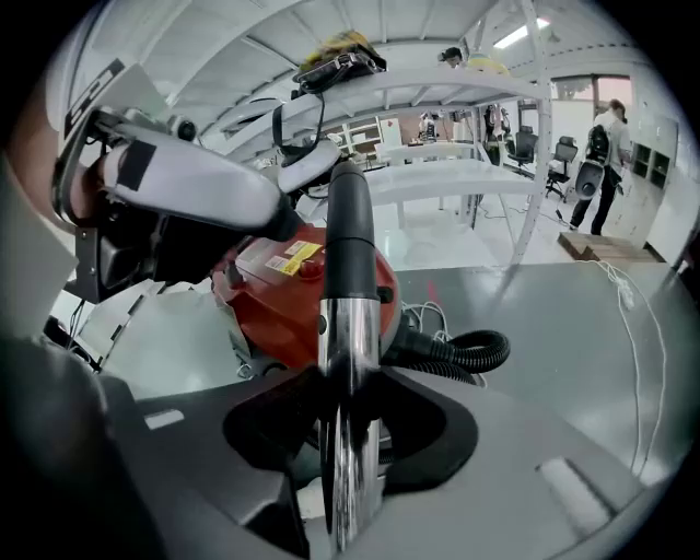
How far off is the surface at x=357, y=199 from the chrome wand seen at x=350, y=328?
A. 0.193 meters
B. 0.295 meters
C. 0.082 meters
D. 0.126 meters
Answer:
C.
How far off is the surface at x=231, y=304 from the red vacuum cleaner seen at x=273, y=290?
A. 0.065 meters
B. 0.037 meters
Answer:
A.
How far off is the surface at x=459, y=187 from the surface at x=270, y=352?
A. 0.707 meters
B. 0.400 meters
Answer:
A.
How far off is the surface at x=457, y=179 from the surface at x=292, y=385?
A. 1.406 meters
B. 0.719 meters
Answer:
B.
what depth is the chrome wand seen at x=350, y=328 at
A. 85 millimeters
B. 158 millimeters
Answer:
A.
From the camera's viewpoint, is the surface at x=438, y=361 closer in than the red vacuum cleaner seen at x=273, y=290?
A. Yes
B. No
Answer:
B.
